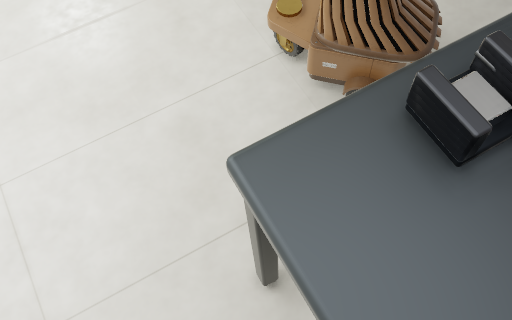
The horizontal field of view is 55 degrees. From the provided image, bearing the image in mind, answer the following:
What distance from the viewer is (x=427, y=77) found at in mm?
852

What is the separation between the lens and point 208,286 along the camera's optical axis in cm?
161.9

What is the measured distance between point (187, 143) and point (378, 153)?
42.73 inches

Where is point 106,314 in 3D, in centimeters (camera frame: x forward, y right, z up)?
(159.1, -48.7, -50.4)

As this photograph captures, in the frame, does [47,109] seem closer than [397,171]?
No

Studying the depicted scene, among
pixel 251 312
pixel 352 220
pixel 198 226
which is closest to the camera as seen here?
pixel 352 220

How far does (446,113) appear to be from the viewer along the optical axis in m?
0.83

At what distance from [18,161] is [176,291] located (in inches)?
32.52

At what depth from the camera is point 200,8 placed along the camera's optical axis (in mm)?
2223

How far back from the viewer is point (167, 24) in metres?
2.19

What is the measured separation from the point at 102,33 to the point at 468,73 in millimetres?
1686

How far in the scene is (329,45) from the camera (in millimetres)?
1747

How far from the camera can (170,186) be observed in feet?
5.91

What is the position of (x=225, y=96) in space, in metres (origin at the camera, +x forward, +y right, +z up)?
(1.982, -0.124, 0.258)

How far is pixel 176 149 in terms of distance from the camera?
6.151 ft

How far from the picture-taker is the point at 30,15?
2.25m

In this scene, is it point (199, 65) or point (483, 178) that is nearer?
point (483, 178)

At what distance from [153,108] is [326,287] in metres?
1.35

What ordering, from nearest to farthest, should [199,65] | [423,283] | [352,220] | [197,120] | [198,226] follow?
[423,283] → [352,220] → [198,226] → [197,120] → [199,65]

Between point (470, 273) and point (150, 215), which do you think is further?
point (150, 215)

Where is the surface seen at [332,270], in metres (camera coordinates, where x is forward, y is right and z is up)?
(0.820, 0.129, -0.186)

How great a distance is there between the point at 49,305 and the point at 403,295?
1261mm

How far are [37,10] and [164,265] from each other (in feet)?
4.61
